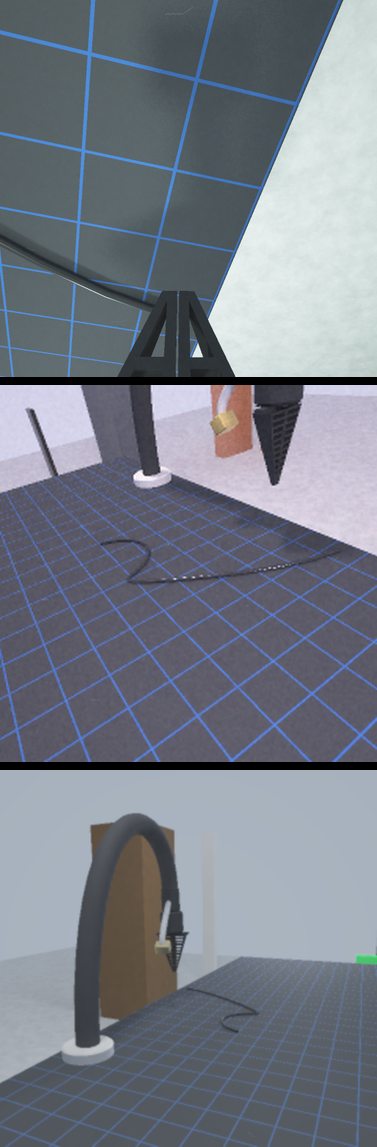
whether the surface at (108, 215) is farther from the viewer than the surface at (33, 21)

Yes.

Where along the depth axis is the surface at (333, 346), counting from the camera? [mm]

1341

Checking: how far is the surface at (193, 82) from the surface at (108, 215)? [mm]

86

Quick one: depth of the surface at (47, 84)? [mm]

143

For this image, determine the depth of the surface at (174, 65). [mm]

138

